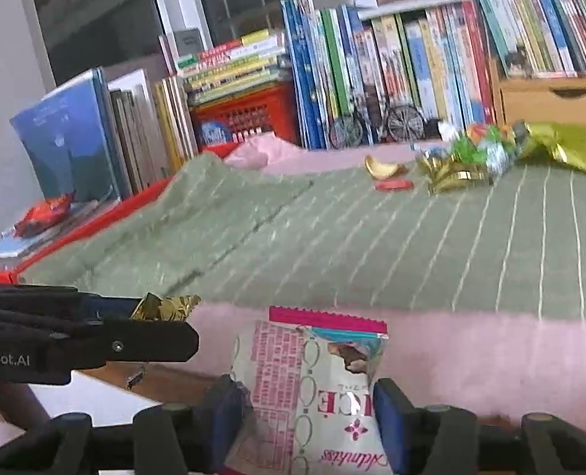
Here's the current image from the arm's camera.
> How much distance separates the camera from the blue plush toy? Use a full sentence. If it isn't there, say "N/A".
N/A
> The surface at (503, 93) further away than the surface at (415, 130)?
No
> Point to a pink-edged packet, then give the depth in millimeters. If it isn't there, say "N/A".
(315, 407), 120 mm
